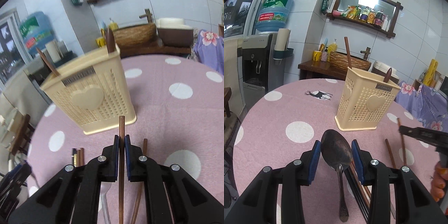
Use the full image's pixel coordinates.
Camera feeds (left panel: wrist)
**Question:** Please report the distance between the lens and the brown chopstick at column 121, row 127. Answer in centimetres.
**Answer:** 12.8 centimetres

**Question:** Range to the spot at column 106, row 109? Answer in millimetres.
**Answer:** 198 millimetres

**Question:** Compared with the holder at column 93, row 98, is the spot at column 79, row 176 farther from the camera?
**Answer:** Nope

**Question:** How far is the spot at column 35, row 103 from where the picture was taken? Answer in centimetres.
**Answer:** 85.5 centimetres

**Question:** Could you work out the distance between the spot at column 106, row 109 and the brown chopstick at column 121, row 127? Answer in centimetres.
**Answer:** 7.7 centimetres

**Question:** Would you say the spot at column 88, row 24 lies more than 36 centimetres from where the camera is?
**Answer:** Yep

